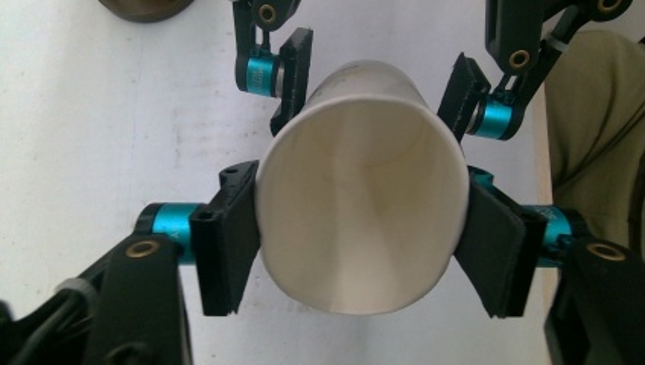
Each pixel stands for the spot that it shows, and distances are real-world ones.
From the spot at x=72, y=222, how far is the spot at x=382, y=31? Roughly is fine.
Answer: 0.29 metres
please estimate depth for the spot at x=277, y=207
Roughly is fine.
Answer: 0.10 metres
The spot at x=311, y=251 or the spot at x=382, y=31: which one is nearer the camera?
Answer: the spot at x=311, y=251
Please tell me the depth of the spot at x=301, y=25 as seen from the camera. Roughly is fine.
Answer: 0.26 metres
